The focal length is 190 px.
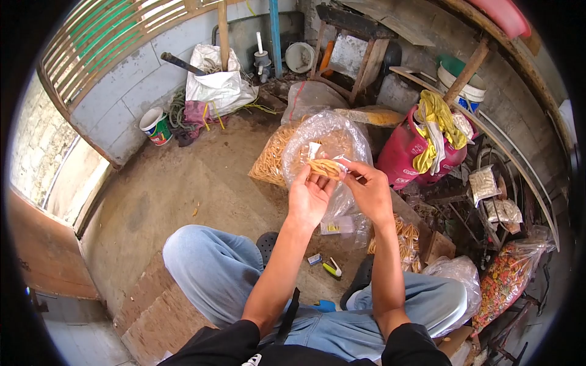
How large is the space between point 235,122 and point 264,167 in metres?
0.438

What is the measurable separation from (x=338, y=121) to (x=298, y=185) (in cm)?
39.1

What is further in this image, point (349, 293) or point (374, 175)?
point (349, 293)

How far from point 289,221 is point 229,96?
90.6 cm

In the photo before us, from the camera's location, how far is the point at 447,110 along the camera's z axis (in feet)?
1.557

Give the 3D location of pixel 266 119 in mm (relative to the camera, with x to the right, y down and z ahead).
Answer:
(-174, -411, 1033)

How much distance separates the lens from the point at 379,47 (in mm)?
691

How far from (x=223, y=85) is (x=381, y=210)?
3.040ft

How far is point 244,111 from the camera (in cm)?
104.4

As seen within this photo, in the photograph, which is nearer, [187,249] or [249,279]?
[187,249]

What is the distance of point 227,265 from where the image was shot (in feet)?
1.058

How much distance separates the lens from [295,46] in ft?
3.795

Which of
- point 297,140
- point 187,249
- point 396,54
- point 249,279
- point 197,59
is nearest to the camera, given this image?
point 187,249

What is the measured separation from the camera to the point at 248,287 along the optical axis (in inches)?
14.21

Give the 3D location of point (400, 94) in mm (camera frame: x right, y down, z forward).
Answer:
(630, -577, 894)

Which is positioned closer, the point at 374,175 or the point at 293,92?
the point at 374,175

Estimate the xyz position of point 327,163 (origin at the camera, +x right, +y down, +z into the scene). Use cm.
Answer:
(6.2, -5.2, 36.2)

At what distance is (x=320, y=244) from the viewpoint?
77.4 centimetres

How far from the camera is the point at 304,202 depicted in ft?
1.094

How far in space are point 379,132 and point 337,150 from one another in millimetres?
392

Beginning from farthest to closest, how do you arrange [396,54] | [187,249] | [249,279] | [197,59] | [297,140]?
[396,54] > [197,59] > [297,140] > [249,279] > [187,249]

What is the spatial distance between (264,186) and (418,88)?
104.2cm

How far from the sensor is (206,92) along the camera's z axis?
867 mm
